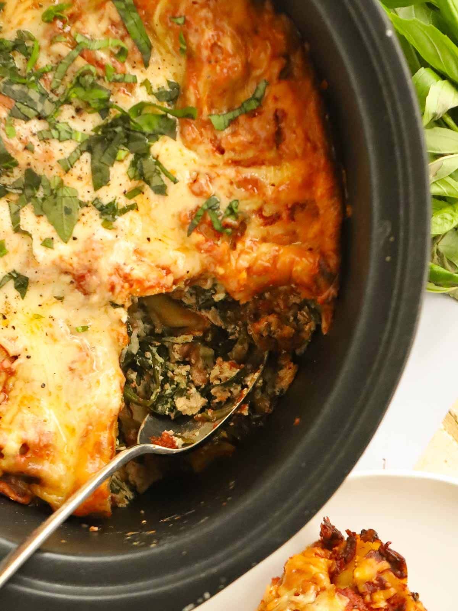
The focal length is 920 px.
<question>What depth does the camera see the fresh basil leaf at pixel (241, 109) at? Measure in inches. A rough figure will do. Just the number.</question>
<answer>15</answer>
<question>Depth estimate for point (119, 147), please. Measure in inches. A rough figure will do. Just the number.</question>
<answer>15</answer>
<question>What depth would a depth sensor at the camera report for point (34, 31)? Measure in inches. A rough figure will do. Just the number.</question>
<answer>14</answer>
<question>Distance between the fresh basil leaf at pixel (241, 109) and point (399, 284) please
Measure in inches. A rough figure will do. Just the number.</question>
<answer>4</answer>
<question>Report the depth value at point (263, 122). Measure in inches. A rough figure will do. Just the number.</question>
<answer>15</answer>
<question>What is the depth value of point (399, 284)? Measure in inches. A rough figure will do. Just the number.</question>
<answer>13</answer>
